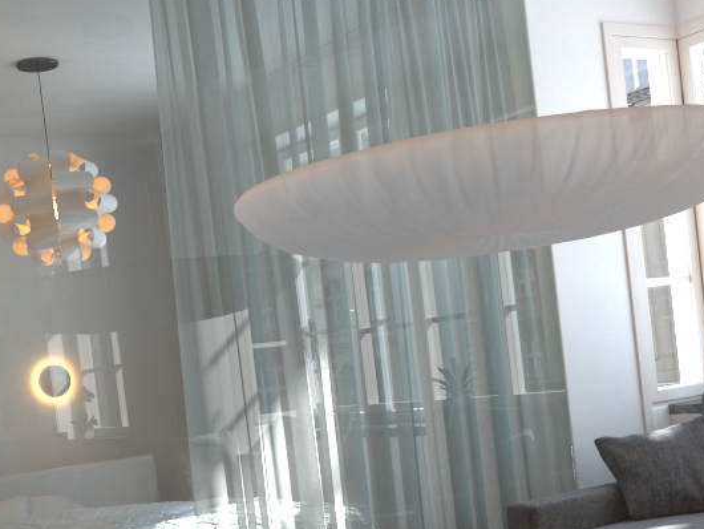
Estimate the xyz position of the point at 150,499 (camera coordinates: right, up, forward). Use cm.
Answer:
(-68, -79, 387)

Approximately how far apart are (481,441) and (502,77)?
1.52 meters

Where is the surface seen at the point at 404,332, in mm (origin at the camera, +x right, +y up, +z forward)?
(203, -267, 4597)

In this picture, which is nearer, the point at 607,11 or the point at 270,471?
the point at 270,471

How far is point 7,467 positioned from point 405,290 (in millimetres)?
1737

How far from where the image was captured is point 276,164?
14.3 feet

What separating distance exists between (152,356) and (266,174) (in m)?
0.82

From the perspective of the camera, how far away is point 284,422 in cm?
422

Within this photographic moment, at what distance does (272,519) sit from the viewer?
4134mm

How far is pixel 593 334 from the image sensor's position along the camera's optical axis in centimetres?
520

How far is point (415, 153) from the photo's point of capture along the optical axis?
2.69 metres

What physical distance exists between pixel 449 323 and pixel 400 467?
62cm

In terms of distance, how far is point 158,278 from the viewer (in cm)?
401

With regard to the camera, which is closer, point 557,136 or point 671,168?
point 557,136

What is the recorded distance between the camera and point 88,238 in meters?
3.88

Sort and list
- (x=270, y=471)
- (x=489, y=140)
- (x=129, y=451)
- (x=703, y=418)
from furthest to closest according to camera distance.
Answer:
(x=703, y=418), (x=270, y=471), (x=129, y=451), (x=489, y=140)

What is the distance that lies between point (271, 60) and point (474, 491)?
185cm

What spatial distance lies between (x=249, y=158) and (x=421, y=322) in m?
0.96

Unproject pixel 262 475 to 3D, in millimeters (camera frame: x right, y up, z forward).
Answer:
(-318, -748, 4132)

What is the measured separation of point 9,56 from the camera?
3.81 metres

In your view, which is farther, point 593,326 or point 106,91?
point 593,326

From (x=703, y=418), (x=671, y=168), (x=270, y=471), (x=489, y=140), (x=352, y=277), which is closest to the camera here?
(x=489, y=140)

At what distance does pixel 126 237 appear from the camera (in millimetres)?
3958
